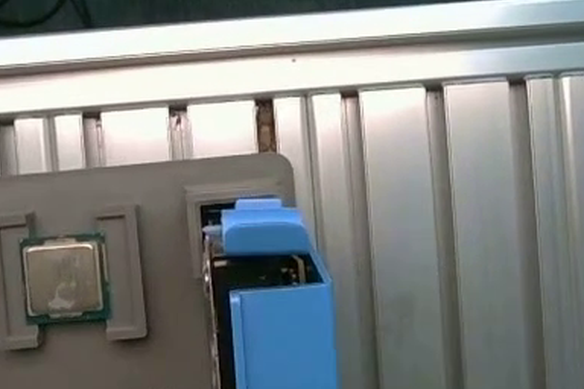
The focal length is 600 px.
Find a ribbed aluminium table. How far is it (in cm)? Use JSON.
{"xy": [513, 208], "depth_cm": 28.4}
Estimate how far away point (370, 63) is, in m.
0.282
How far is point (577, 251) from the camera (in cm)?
28.5
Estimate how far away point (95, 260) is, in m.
0.259
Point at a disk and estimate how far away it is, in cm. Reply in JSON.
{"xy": [277, 325], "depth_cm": 12.1}
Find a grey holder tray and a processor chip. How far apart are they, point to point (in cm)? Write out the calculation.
Grey holder tray: at (165, 195), depth: about 27.3 cm
Processor chip: at (63, 275), depth: about 25.9 cm
Gap in the image plane: about 5.5 cm
Depth gap = 27.3 - 25.9 = 1.4 cm
Straight-line distance = sqrt(gap in the image plane^2 + depth gap^2) = sqrt(5.5^2 + 1.4^2) = 5.7 cm
